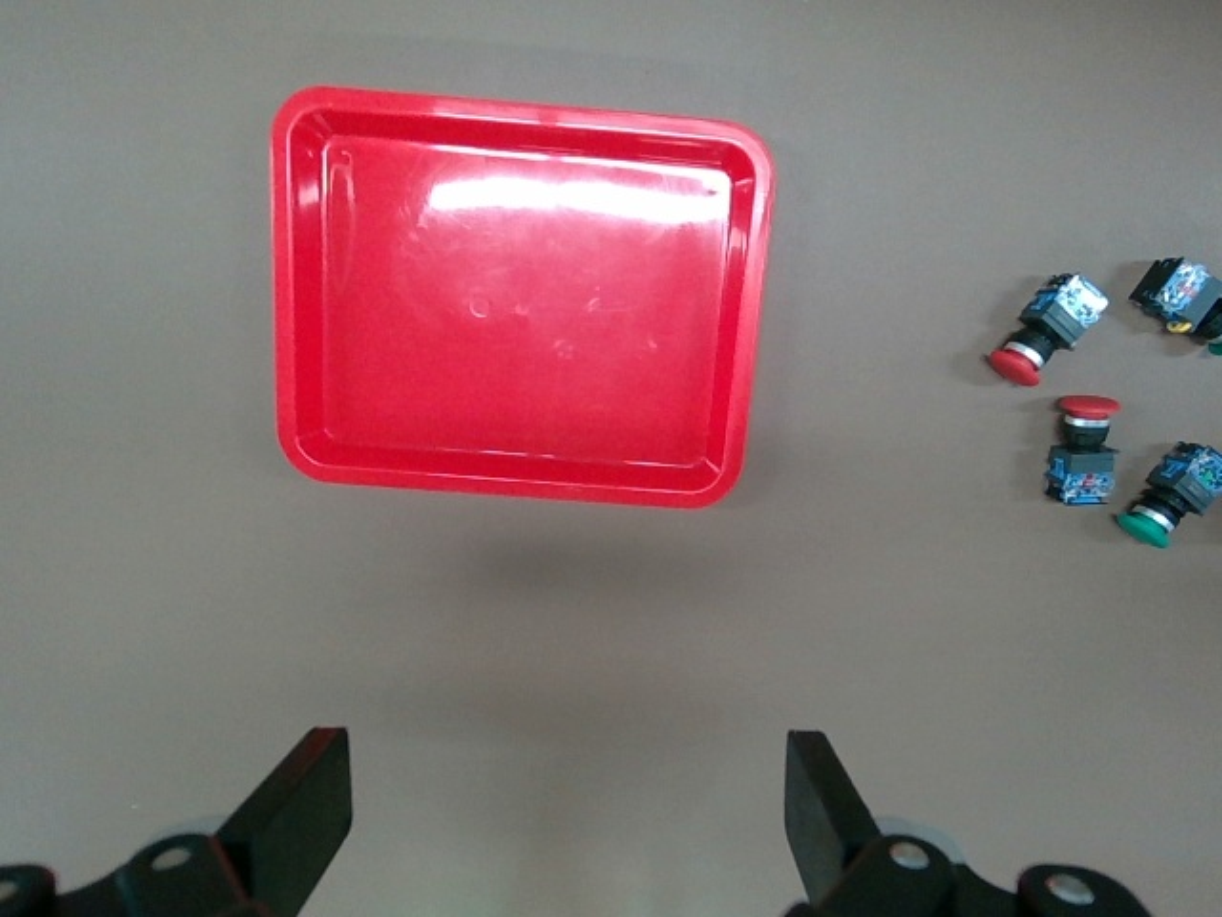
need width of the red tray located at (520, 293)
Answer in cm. 33.2 cm, roughly.
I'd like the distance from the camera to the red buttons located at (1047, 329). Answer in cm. Its depth is about 51.5 cm.
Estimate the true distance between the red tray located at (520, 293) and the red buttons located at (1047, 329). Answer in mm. Roughly 372 mm.
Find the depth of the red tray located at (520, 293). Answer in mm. Close to 529 mm.
